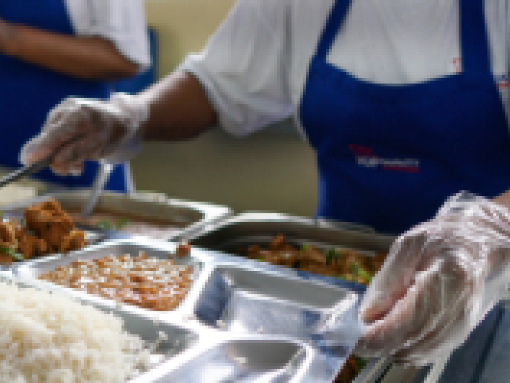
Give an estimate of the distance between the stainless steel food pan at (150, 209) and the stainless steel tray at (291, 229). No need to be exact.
Approx. 194 mm.

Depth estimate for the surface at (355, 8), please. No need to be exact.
Approx. 819 mm.

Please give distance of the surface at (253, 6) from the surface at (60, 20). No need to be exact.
Approx. 360 mm.

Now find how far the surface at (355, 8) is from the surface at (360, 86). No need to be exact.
Approx. 86 mm.

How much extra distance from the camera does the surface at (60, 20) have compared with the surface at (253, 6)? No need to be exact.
Approx. 253 mm.

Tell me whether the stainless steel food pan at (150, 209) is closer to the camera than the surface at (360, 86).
No.

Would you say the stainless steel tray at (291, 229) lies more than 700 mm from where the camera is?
Yes.

